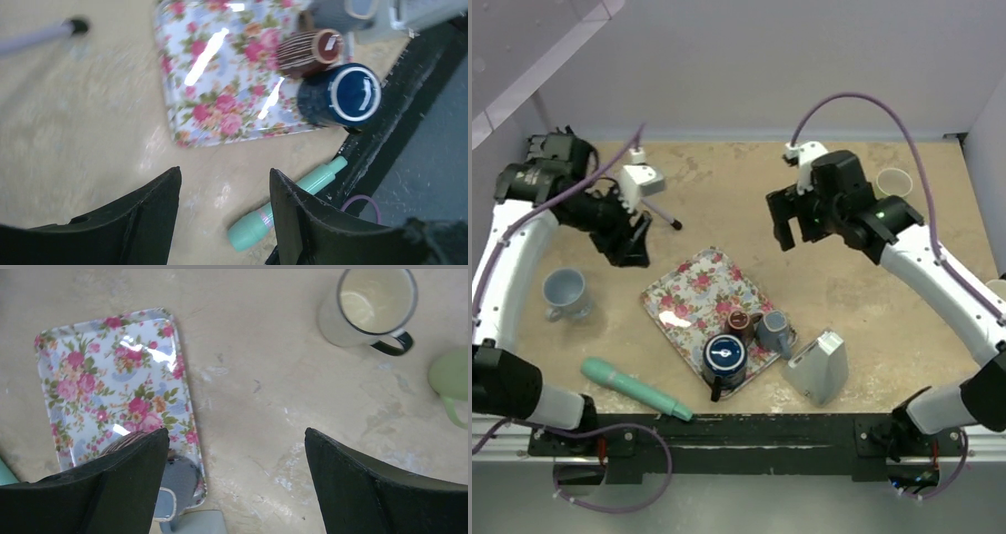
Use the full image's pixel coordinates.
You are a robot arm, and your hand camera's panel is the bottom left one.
Input: What side-to-side motion aligns the claw with the white enamel mug seen at 369,305?
Output: 194 mm to the right
Input: Measure the sideways offset of the grey mug seen at 175,481 from the jaws.
Output: 74 mm to the left
Input: My fingers vs the floral tray seen at 82,379: how far apart, left to right?
Output: 233 mm to the left
Input: how far till the fingertips are even with the grey mug seen at 175,481
Output: 49 mm
Input: Along the approach direction, how far is the white enamel mug seen at 369,305 past the fingertips?
Output: 259 mm
Input: 90 mm forward along the gripper axis — would that still leave it short of the floral tray seen at 82,379? (yes/no)
Output: Yes
